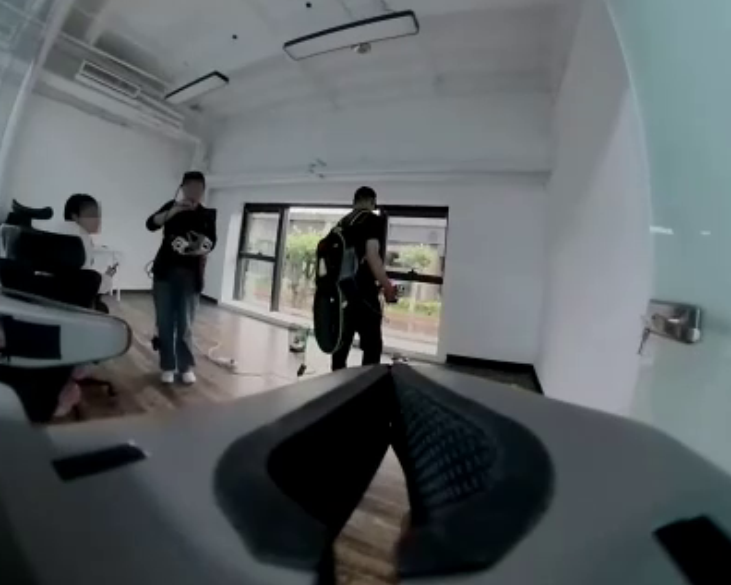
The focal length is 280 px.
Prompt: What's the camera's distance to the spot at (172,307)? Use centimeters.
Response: 189cm

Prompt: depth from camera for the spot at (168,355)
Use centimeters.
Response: 196cm

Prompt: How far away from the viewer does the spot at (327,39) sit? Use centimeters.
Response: 166cm

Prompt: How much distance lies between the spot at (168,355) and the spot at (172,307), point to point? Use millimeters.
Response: 387mm

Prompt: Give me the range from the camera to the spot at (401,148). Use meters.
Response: 2.93m

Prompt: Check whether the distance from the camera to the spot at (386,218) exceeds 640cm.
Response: no

